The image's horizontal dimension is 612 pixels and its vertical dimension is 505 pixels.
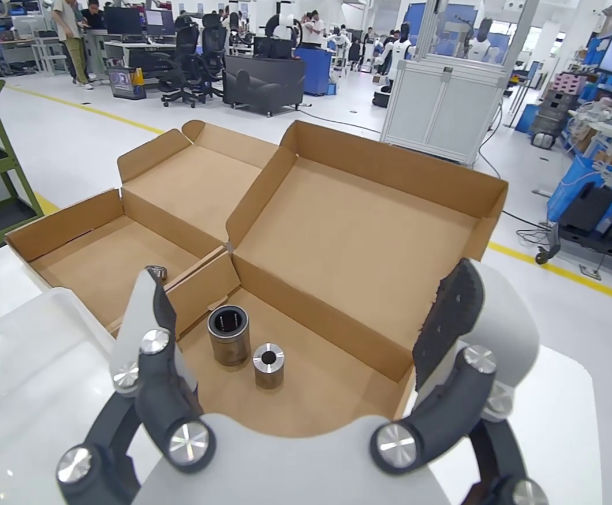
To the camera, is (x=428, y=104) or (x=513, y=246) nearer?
(x=513, y=246)

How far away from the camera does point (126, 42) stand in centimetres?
349.9

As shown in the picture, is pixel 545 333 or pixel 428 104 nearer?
pixel 545 333

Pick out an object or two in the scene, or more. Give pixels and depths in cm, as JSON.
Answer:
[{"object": "cylinder", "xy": [227, 333], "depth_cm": 33.4}]

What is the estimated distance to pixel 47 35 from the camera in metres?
4.05

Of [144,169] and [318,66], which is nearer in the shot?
[144,169]

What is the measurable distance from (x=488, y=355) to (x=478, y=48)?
426.9 centimetres

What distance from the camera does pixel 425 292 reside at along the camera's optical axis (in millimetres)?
354

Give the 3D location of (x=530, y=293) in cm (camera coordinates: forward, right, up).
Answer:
(140.5, 118.1, -21.7)

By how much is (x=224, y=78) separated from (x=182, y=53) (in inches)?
22.49

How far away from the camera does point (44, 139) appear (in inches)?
94.30

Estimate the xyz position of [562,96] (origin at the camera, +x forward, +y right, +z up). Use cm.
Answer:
(369.6, 368.4, 224.4)

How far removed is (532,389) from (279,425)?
14.18 inches

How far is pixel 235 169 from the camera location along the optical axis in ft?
1.98

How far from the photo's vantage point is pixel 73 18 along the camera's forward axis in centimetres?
364.1

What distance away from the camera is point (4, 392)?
312 mm

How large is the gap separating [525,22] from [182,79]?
12.430 ft

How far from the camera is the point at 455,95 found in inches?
92.48
